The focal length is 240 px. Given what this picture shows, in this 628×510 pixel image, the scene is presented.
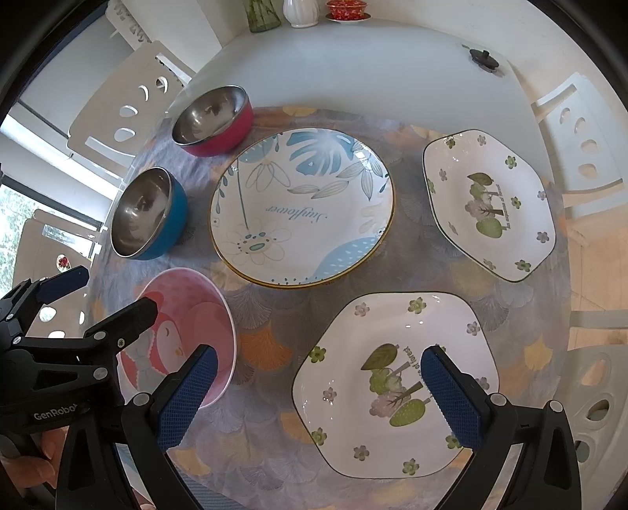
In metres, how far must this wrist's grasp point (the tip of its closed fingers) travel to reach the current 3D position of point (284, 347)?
0.116

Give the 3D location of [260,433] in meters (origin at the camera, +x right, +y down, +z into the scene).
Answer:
(-0.061, 0.174, 0.224)

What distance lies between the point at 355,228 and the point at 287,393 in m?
0.182

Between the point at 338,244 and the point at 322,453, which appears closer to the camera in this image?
the point at 322,453

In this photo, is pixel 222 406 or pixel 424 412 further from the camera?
pixel 222 406

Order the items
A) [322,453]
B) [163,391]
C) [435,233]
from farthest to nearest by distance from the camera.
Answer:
[435,233]
[322,453]
[163,391]

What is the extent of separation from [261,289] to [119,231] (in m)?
0.218

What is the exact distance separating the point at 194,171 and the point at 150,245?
0.478 feet

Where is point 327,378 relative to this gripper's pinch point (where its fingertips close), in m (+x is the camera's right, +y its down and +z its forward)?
(0.010, 0.058, 0.081)

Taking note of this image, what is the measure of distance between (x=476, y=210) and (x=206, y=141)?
1.087ft

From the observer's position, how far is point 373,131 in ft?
0.882

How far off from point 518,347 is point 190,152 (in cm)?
47.2

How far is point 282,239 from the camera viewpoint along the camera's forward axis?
0.832 feet

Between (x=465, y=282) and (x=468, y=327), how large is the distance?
0.172ft

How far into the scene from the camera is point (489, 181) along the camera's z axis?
228 millimetres

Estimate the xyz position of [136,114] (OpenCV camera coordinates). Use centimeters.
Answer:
(-42.3, -38.4, 35.9)

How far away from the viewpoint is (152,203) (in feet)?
0.860

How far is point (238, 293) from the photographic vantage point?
25.2cm

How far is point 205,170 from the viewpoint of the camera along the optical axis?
29.9cm

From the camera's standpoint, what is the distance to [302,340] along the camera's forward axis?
0.234m

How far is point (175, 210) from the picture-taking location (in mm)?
238

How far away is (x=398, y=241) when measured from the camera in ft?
0.782

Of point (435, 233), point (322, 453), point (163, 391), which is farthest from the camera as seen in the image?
point (435, 233)

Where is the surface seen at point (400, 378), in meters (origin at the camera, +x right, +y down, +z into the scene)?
(0.081, 0.097, 0.206)

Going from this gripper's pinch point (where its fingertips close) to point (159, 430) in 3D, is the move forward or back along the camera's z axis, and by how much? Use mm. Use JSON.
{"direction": "back", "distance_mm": 76}

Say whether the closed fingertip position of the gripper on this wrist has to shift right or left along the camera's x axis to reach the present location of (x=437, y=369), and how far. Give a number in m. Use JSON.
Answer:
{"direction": "right", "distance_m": 0.051}

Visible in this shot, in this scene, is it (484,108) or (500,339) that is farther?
(484,108)
